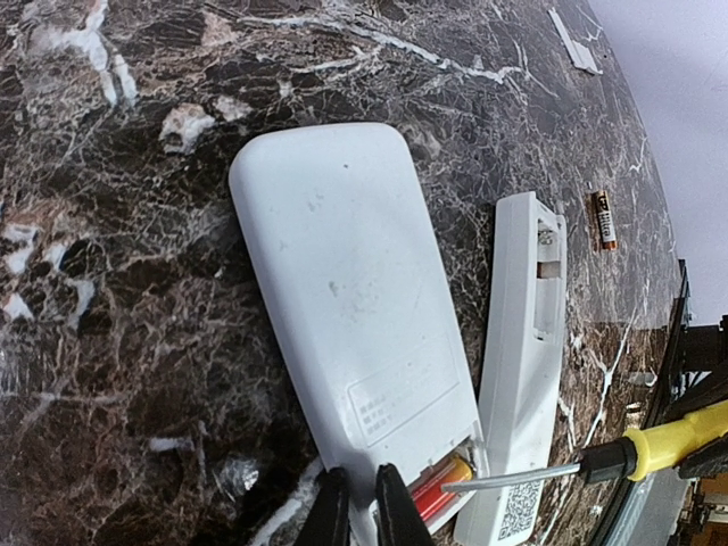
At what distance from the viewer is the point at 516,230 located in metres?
0.152

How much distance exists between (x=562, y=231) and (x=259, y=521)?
0.169 meters

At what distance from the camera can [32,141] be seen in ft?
0.228

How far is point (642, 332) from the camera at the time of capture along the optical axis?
0.974 ft

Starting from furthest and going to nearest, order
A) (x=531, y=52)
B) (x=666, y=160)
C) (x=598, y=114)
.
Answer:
(x=666, y=160) > (x=598, y=114) > (x=531, y=52)

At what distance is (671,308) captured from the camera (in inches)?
15.83

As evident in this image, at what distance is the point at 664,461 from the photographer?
92 mm

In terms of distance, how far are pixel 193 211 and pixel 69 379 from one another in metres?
0.052

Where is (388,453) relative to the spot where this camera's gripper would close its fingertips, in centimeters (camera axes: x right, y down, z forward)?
(0.7, -0.6, 0.5)

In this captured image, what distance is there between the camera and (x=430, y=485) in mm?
113

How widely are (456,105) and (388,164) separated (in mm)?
80

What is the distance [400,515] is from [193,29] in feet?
0.454

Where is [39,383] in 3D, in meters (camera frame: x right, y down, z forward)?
(-0.072, 0.025, 0.067)

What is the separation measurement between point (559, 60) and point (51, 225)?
1.116 feet

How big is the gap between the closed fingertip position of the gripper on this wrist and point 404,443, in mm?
16

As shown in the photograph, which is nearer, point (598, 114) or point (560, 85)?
point (560, 85)

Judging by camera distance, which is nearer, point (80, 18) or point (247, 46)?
point (80, 18)

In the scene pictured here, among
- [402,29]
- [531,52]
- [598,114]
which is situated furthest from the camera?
[598,114]

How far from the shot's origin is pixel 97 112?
8.0cm

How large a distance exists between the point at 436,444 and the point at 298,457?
0.041 m

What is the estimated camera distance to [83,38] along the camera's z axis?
0.076 metres

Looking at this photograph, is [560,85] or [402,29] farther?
[560,85]

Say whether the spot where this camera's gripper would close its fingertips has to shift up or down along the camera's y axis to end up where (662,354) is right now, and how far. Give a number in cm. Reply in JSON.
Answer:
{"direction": "down", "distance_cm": 4.0}

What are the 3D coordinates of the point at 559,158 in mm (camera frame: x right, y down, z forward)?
(130, -73, 216)

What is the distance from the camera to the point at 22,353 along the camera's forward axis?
0.065 m

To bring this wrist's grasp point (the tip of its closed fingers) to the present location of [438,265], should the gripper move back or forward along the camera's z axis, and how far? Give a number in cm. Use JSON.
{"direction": "forward", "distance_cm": 2.1}

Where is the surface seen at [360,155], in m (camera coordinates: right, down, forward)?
(0.002, -0.032, 0.100)
